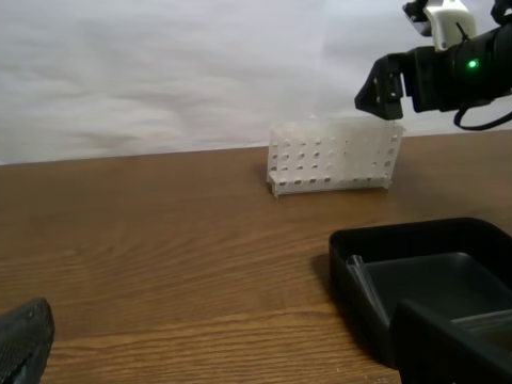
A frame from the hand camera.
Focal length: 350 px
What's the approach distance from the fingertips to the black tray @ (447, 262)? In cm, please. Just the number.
23.3
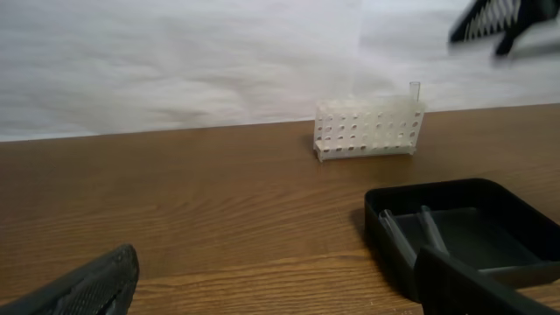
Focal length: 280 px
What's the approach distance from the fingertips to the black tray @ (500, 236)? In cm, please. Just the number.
19.6
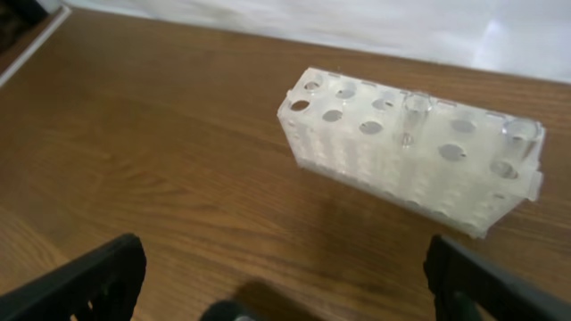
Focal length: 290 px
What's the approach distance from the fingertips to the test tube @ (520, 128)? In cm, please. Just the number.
11.4
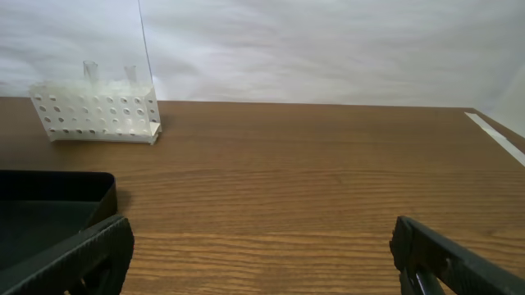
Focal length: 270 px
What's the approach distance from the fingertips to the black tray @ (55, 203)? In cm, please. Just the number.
15.3
